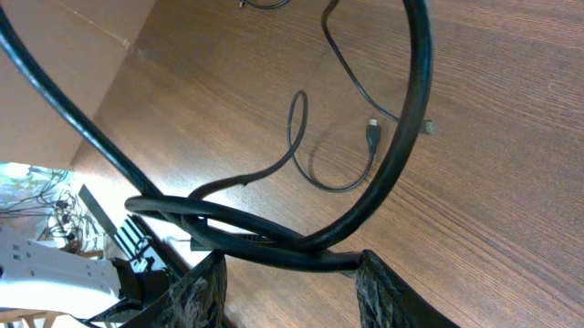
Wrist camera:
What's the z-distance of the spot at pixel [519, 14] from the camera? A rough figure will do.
~39 centimetres

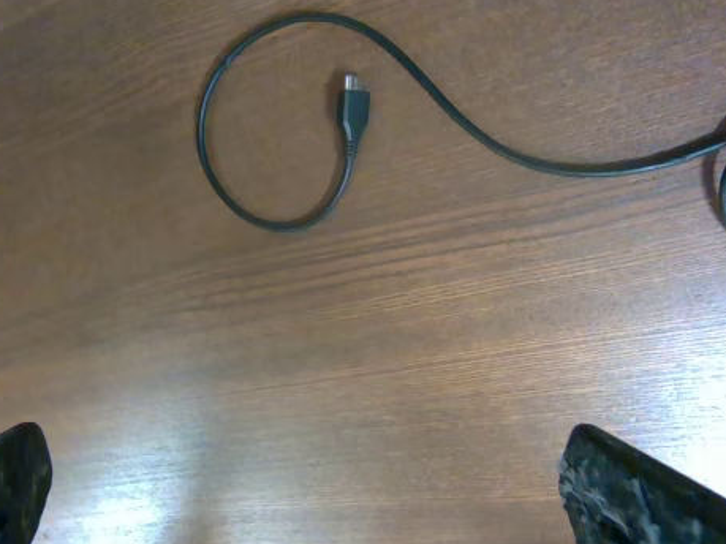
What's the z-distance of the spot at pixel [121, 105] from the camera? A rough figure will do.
~38 centimetres

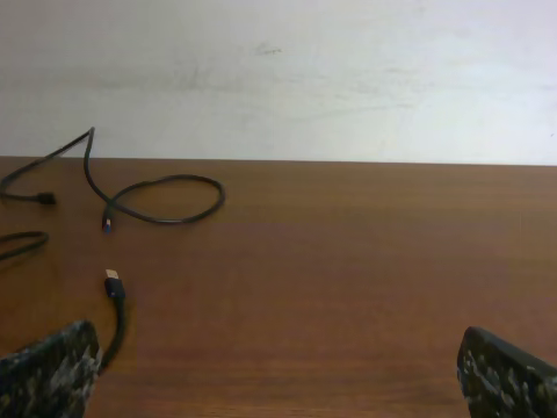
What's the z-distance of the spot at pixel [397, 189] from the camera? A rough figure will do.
~54 centimetres

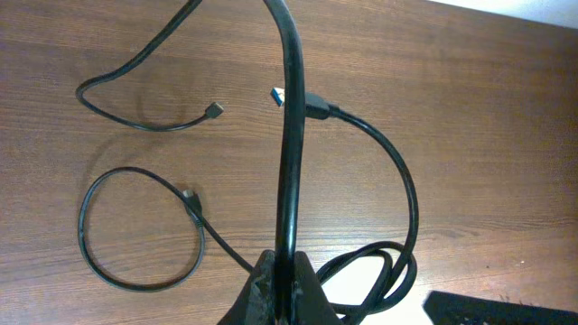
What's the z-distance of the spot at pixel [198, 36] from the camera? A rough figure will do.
~40 centimetres

